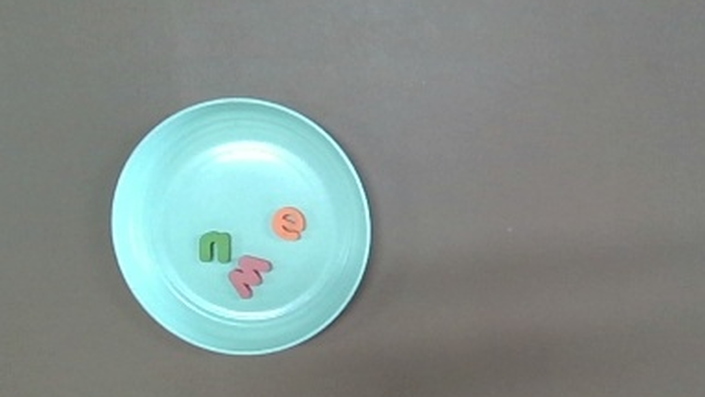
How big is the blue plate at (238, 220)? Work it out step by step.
Real size ≈ 19.7 cm
Edges: (113, 226), (370, 226)
Size in pixels = 370 - 113 = 257 px
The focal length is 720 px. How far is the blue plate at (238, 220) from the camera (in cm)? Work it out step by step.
Distance from the camera = focal length · real size / size in pixels = 720 · 19.7 / 257 = 55.2 cm
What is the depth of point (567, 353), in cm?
58.5
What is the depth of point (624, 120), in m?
0.557
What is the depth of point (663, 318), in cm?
58.0
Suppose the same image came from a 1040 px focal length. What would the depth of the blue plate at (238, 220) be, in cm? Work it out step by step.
Distance from the camera = focal length · real size / size in pixels = 1040 · 19.7 / 257 = 79.7 cm
